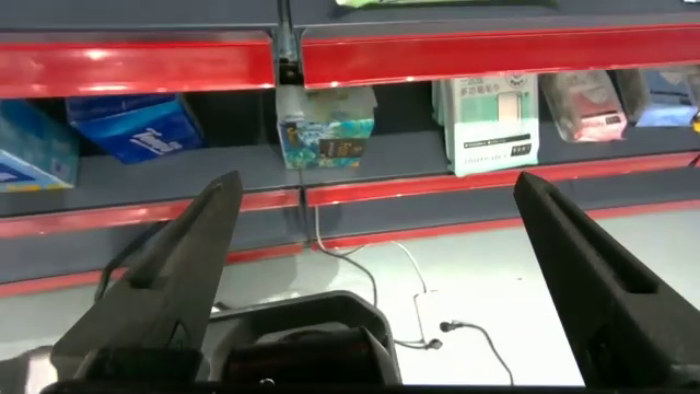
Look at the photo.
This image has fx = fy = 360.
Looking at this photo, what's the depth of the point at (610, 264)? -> about 8.3 centimetres
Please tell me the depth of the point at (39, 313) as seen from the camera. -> about 100.8 centimetres
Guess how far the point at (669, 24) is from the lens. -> about 31.0 centimetres
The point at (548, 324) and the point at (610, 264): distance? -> about 127.1 centimetres
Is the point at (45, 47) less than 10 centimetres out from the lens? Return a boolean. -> false
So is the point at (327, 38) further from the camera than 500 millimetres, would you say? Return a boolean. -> false
